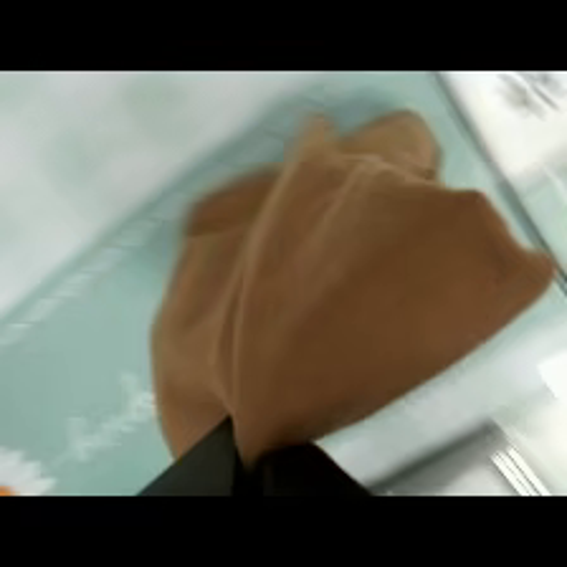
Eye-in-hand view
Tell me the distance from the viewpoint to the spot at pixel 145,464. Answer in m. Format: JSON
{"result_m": 0.539}
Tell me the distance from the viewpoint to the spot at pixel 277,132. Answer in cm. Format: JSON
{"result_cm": 43.9}
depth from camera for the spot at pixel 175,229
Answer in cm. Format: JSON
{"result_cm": 47.0}
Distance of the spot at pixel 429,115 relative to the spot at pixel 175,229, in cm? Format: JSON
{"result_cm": 21.0}
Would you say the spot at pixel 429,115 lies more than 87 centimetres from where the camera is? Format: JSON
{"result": false}
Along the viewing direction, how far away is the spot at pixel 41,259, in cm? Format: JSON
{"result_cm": 49.5}
